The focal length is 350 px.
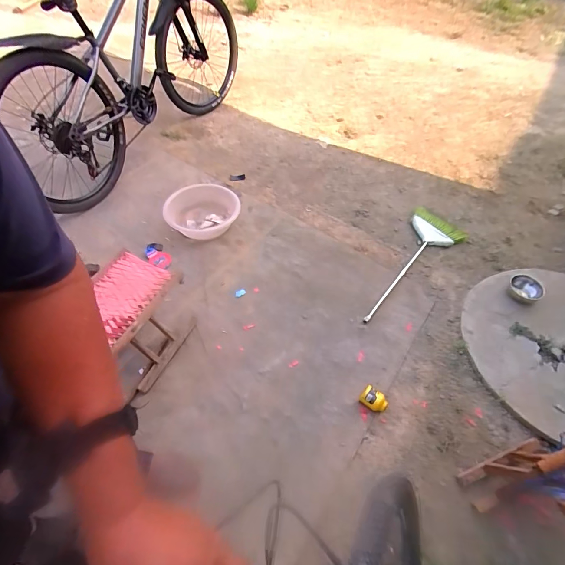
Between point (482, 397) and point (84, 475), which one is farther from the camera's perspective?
point (482, 397)

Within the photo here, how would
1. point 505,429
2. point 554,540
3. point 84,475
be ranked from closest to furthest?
1. point 84,475
2. point 554,540
3. point 505,429

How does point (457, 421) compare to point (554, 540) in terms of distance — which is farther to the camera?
point (457, 421)

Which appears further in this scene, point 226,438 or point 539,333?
point 539,333

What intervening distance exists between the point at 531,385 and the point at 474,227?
784 millimetres

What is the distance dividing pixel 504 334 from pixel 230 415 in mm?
1047

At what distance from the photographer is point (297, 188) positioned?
6.107 ft

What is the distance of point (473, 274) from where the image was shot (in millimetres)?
1499

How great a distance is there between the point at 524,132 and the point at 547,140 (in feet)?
0.43

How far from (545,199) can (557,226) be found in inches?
7.02

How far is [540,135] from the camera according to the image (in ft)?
6.91

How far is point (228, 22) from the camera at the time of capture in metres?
2.04

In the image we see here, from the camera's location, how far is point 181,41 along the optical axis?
6.455 feet

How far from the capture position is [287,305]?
138.1 cm

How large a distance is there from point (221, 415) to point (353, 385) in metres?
0.46

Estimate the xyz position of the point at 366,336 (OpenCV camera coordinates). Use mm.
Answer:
(316, 204, 1294)

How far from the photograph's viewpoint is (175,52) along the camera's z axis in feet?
6.69

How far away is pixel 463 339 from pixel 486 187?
1.00 metres

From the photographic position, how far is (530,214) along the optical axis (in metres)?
1.70

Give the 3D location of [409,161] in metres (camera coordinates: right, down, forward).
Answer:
(0.736, -0.704, 2.007)

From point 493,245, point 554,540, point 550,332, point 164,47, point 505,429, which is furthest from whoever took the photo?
point 164,47

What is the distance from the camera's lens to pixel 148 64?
240.7 centimetres

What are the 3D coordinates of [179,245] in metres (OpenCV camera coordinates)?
(-0.459, -0.165, 1.541)
